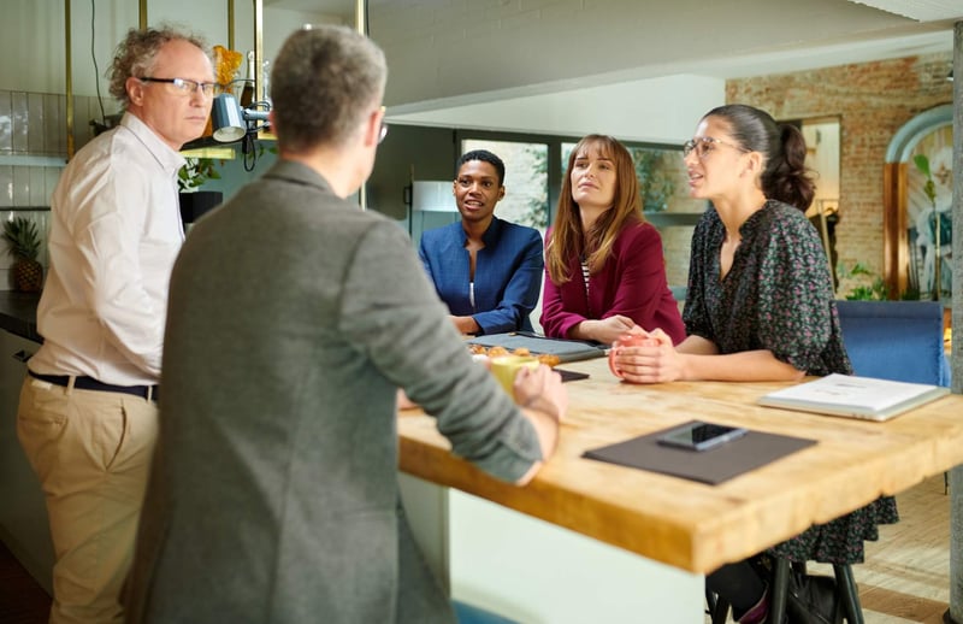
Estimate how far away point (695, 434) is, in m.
1.581
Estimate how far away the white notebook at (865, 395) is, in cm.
184.8
